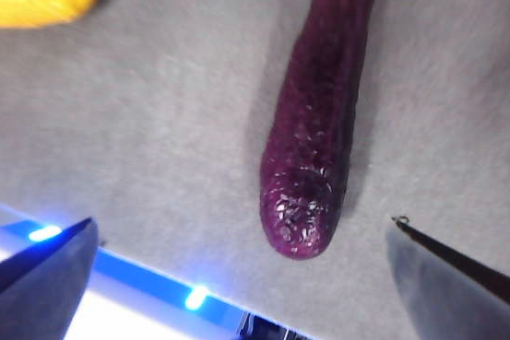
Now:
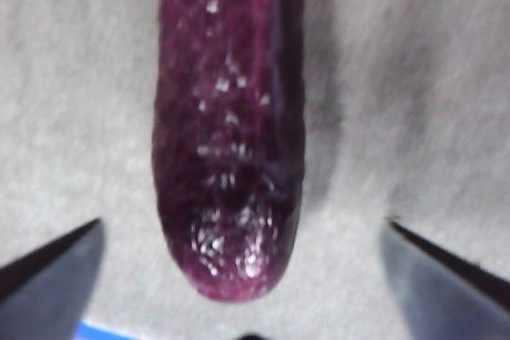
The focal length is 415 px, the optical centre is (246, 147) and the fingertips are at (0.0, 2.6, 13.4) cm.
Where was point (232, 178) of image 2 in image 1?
[309, 183]
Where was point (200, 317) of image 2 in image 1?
[259, 282]
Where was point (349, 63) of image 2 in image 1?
[378, 130]
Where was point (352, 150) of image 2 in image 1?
[374, 182]
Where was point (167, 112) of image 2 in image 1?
[276, 144]
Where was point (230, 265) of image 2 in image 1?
[299, 233]
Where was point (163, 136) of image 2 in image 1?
[271, 156]
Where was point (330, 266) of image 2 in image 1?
[352, 255]
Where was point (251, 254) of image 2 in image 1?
[313, 228]
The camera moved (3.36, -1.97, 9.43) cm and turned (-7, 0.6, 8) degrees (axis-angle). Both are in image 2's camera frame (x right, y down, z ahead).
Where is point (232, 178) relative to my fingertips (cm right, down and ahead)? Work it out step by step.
Match in image 1: (309, 183)
Lens distortion: small
With the camera's turn undone = (309, 183) rotated by (7, -0.6, -8) degrees = (305, 124)
Disparity in x = 305 - 232 = 73 px
Pixels from centre = 305 - 246 = 59 px
Depth = (focal length * move right - pixels from centre * move ahead) / disparity = (415 * 3.36 - 59 * 9.43) / 73 = (1394.4 - 556.37) / 73 = 838.03 / 73 = 11.5 cm
Right of the camera = (x - centre x) * depth / focal length = (232 - 246) * 11.5 / 415 = -0.4 cm
Down from the camera = (y - centre y) * depth / focal length = (178 - 147) * 11.5 / 415 = 0.9 cm
From the fingertips = (right, down, depth) - fingertips = (-0.4, 0.9, 11.5) - (0.0, 2.6, 13.4) = (-0.4, -1.7, -1.9) cm
Is that point where the fingertips would close? no
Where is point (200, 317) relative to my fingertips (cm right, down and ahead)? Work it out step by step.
Match in image 1: (259, 282)
Lens distortion: small
With the camera's turn undone = (259, 282) rotated by (7, -0.6, -8) degrees = (269, 225)
Disparity in y = 225 - 317 = -92 px
Pixels from centre = 225 - 147 = 78 px
Depth = (focal length * move down - pixels from centre * move ahead) / disparity = (415 * (-1.97) - 78 * 9.43) / (-92) = (-817.55 - 735.54) / (-92) = -1553.09 / (-92) = 16.9 cm
Right of the camera = (x - centre x) * depth / focal length = (200 - 246) * 16.9 / 415 = -1.9 cm
Down from the camera = (y - centre y) * depth / focal length = (317 - 147) * 16.9 / 415 = 6.9 cm
From the fingertips = (right, down, depth) - fingertips = (-1.9, 6.9, 16.9) - (0.0, 2.6, 13.4) = (-1.9, 4.3, 3.5) cm
Is that point where the fingertips would close? no
